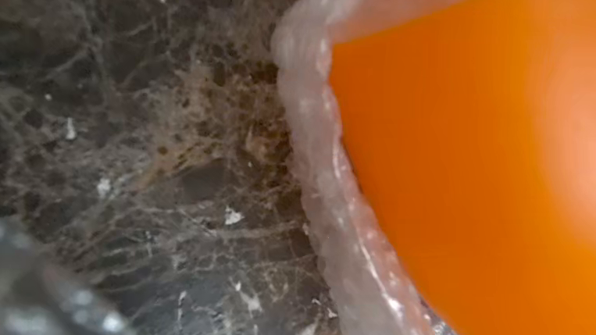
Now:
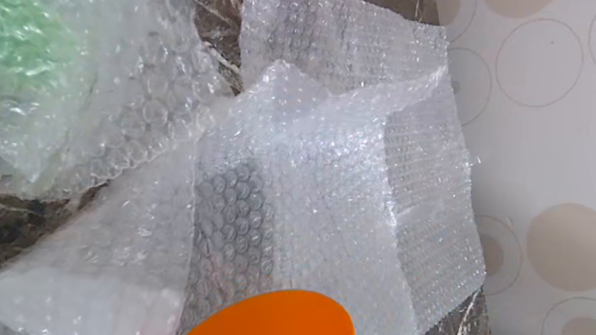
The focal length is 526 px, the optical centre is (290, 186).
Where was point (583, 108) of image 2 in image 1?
out of view
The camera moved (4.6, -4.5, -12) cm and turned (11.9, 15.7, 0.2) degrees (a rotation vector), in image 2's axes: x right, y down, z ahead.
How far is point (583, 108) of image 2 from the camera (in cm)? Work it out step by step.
Same point in image 1: out of view, so can't triangulate
Estimated depth ≈ 64.7 cm
